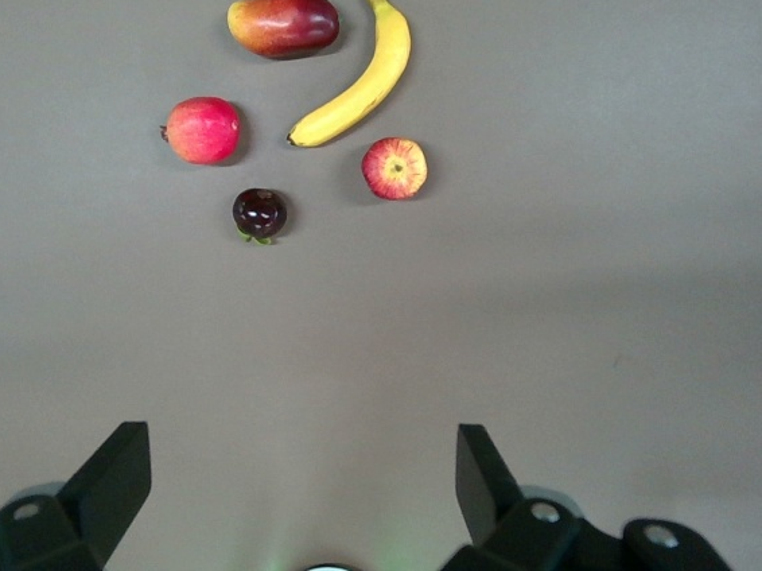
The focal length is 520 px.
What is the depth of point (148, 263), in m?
0.655
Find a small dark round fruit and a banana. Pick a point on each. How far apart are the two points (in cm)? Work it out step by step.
Small dark round fruit: pixel (259, 213), depth ≈ 58.2 cm
Banana: pixel (362, 82), depth ≈ 57.0 cm
Difference across the image ≈ 18.3 cm
Depth difference = 58.2 - 57.0 = 1.2 cm
Total distance = sqrt(difference across the image^2 + depth difference^2) = sqrt(18.3^2 + 1.2^2) = 18.3 cm
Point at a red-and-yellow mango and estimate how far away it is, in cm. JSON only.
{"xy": [284, 23], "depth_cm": 54.5}
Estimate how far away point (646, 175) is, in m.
0.598
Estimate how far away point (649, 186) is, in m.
0.599
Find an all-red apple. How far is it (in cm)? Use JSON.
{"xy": [203, 131], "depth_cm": 55.6}
